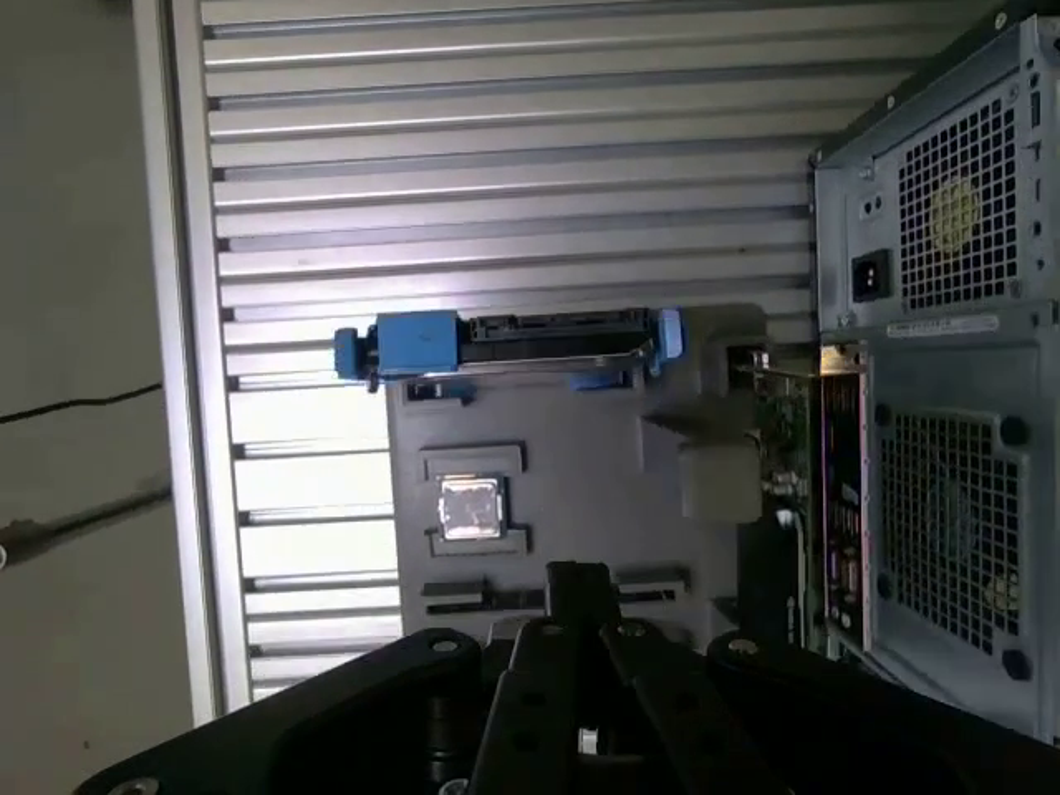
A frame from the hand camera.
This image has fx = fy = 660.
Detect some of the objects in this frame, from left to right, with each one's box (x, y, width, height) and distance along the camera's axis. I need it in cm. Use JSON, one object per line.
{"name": "silver CPU chip", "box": [439, 477, 65, 63], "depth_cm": 36.0}
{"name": "green circuit board", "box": [754, 371, 72, 282], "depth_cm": 30.7}
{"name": "gray metal computer case", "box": [812, 2, 248, 740], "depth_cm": 28.2}

